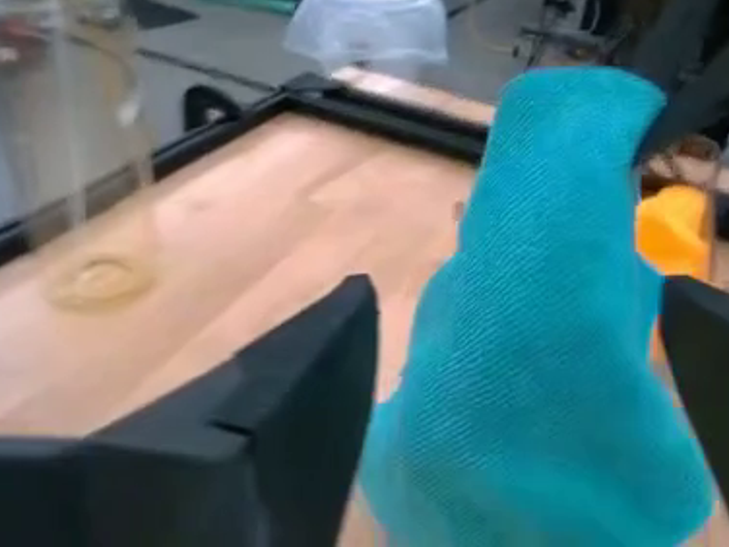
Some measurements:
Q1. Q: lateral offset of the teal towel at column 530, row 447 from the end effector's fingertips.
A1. 0.009 m to the right or so.

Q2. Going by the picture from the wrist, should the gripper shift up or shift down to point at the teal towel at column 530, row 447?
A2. Down.

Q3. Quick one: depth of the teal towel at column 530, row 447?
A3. It's 0.172 m away.

